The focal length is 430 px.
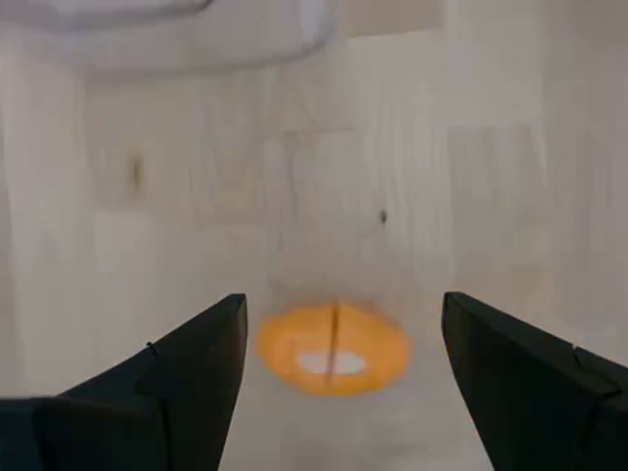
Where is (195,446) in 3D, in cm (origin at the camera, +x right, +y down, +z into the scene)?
(-2.0, 3.5, 7.0)

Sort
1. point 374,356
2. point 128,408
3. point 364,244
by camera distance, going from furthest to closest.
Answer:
1. point 364,244
2. point 374,356
3. point 128,408

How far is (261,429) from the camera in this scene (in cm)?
21.7

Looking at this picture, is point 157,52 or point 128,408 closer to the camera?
point 128,408

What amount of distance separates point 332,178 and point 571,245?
0.396ft

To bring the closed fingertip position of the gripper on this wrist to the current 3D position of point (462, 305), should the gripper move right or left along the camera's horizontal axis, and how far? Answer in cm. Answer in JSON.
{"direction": "right", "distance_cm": 2.5}

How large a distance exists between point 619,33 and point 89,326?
11.91 inches

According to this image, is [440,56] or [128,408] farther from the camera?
[440,56]

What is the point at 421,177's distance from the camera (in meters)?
0.211

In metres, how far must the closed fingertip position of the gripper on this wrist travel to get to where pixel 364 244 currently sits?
0.106

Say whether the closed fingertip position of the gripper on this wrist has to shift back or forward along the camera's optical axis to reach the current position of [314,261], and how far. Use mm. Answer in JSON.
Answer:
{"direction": "forward", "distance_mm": 105}

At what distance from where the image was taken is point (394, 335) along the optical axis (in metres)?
0.202

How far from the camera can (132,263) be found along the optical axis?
218 mm

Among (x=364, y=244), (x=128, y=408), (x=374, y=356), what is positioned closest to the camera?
(x=128, y=408)

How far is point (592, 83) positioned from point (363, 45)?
11.2cm

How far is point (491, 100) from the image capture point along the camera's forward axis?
0.684ft

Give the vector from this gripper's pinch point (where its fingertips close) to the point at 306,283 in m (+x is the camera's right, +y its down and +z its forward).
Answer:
(-0.011, 0.005, 0.105)

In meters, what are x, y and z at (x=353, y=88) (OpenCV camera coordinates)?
(0.020, -0.073, 0.211)

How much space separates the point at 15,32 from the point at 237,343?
0.750ft

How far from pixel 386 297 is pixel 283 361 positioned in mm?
61

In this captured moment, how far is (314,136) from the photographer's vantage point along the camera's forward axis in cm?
21.3

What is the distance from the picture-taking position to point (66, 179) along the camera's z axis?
21.8cm

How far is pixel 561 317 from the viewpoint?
0.210 metres

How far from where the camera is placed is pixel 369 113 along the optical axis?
21.1 centimetres

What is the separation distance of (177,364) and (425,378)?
174 millimetres

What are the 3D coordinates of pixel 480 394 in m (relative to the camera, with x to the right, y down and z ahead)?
(0.034, 0.033, 0.087)

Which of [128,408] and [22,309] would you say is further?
[22,309]
